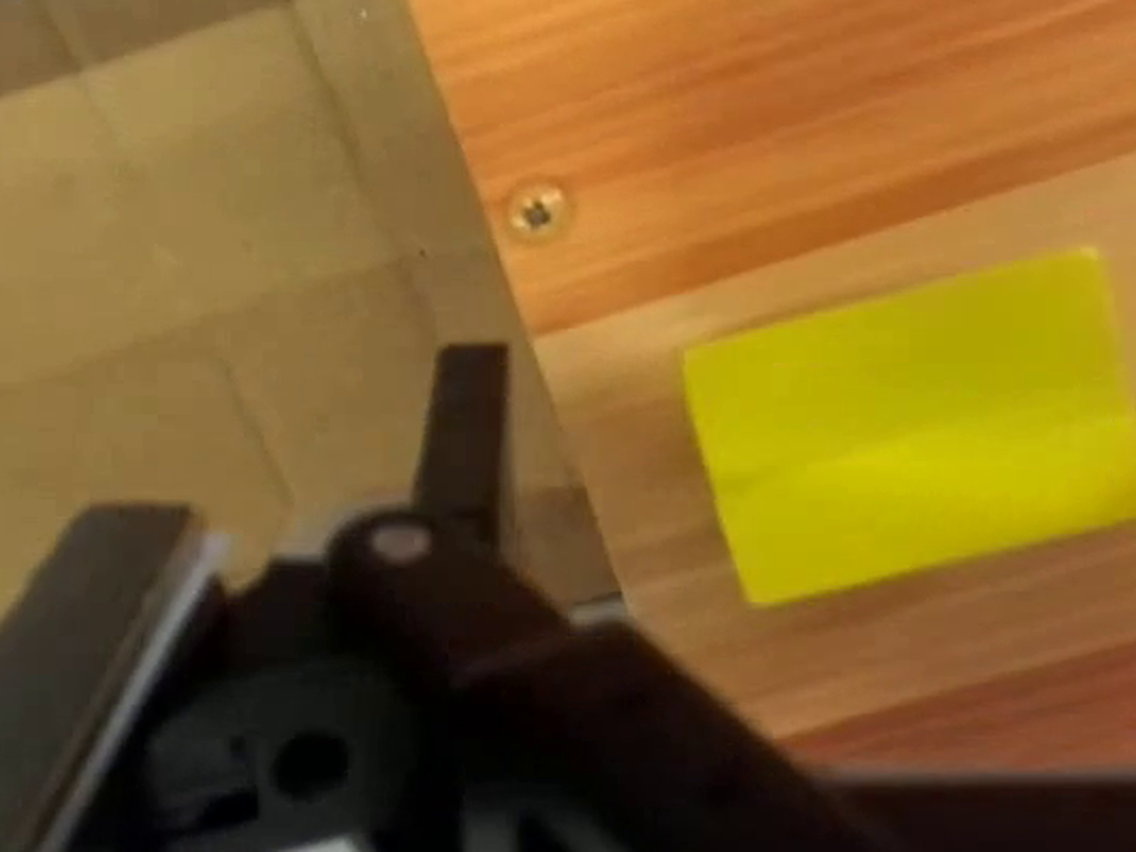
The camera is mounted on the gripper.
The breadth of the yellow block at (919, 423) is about 4 centimetres.
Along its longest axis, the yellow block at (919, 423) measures 5 centimetres.
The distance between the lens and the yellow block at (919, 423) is 19 centimetres.
